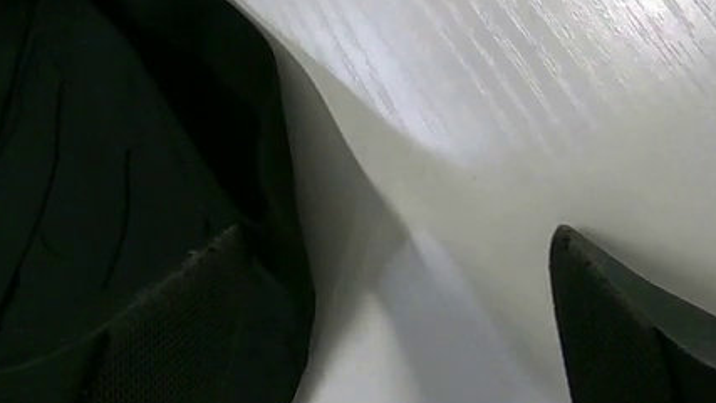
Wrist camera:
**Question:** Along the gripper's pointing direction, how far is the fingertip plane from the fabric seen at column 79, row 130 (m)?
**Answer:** roughly 0.068 meters

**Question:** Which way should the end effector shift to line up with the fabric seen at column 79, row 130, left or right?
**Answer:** left

